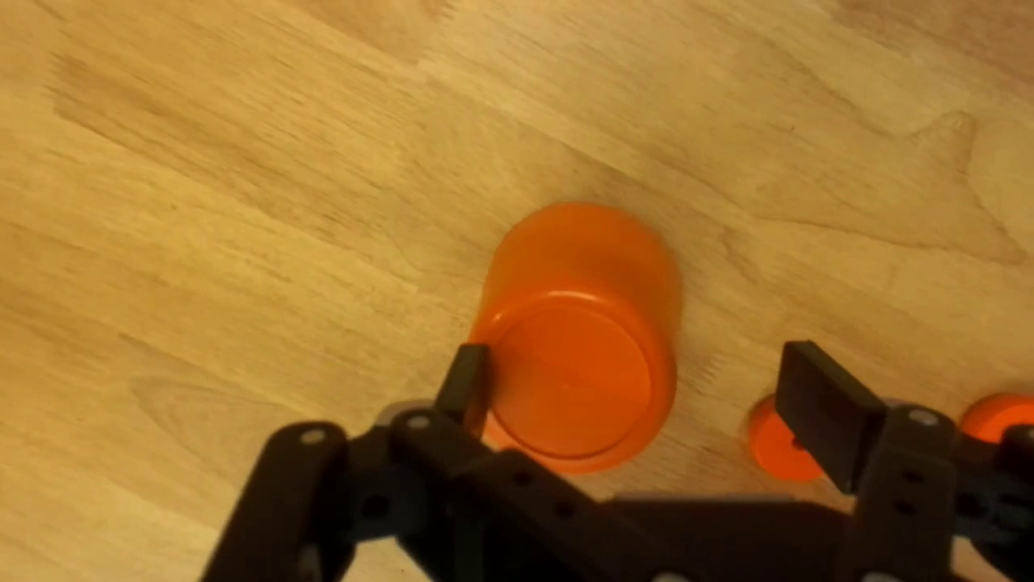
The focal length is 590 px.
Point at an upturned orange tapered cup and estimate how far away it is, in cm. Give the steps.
Position in the image: (574, 380)
Opposite edges: (470, 331), (674, 345)
Size in the image = sqrt((674 - 470)^2 + (345 - 331)^2) = 204 px
Actual size ≈ 5.5 cm
Depth = focal length * actual size / size in the image = 590 * 5.5 / 204 = 15.9 cm
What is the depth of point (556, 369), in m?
0.158
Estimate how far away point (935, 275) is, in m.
0.226
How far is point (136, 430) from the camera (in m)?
0.269
